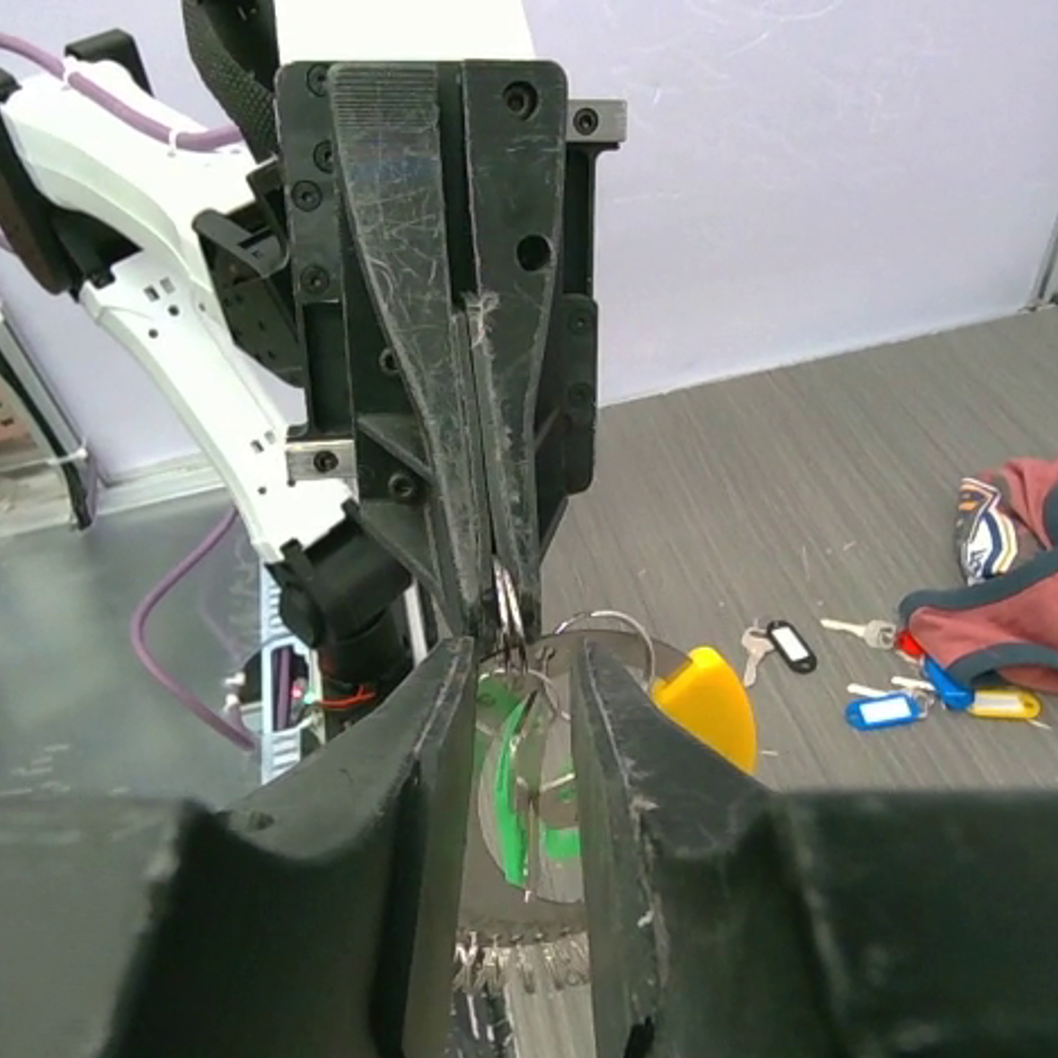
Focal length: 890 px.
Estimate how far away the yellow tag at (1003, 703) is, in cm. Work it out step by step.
True size ≈ 4.3 cm
Edges: (971, 703), (1038, 703)
Size in pixels = 1038 − 971 = 67 px
Distance = focal length × true size / size in pixels = 890 × 4.3 / 67 = 57.1 cm
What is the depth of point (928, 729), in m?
0.584
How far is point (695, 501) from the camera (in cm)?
75.8
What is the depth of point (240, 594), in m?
0.736
